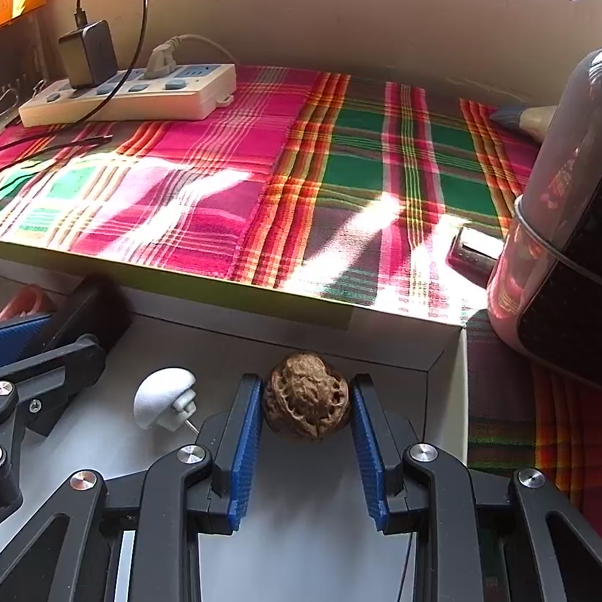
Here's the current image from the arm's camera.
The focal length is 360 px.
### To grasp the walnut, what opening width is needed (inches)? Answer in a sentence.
It measures about 1.0 in.

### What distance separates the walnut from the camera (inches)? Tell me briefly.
About 4.1 in from the camera.

